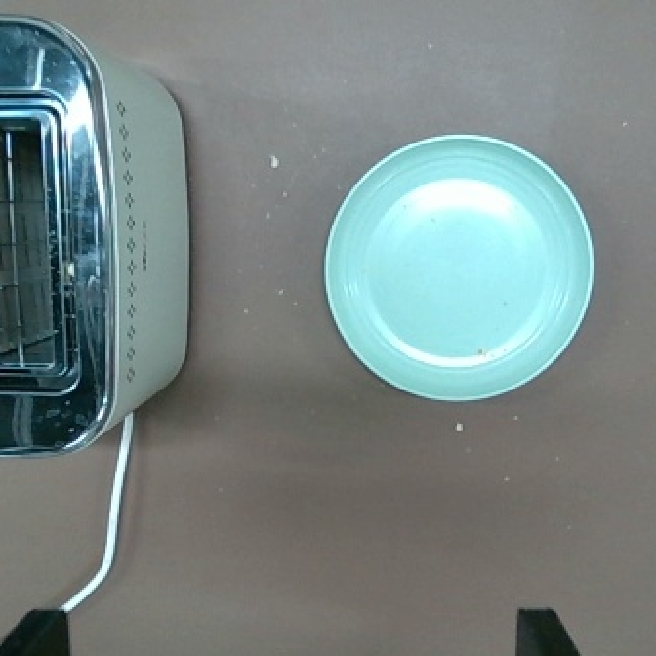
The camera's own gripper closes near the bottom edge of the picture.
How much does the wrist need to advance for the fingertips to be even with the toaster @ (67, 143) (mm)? About 259 millimetres.
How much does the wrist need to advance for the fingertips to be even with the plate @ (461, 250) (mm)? About 425 millimetres.
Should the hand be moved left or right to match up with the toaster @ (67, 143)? Left.
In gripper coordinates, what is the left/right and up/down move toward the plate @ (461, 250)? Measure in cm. 9.9 centimetres to the right, then 9.2 centimetres up.
